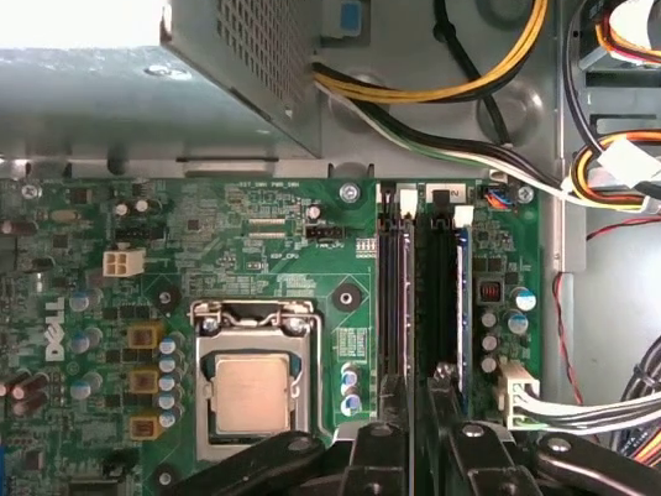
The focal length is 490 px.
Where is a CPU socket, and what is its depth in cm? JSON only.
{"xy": [253, 384], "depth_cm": 19.6}
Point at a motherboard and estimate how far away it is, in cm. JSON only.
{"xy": [187, 319], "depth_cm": 20.0}
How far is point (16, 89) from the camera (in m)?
0.087
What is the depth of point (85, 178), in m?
0.203
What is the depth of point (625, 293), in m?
0.218
